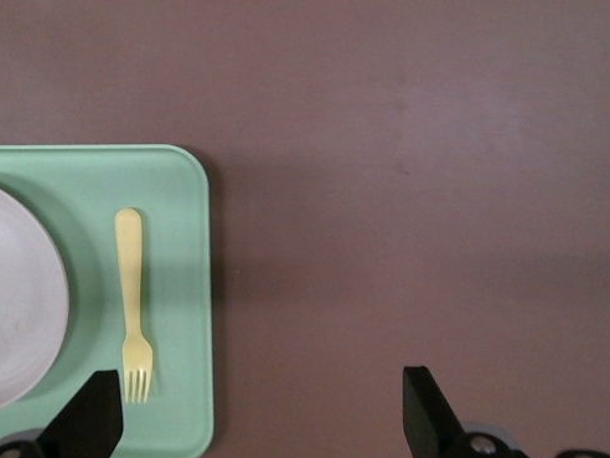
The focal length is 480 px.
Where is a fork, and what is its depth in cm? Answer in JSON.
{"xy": [138, 354], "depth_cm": 39.3}
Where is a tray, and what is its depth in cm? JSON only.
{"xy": [75, 186], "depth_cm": 38.2}
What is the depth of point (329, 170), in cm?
37.6
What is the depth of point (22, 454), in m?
0.103
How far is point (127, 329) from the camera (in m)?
0.390
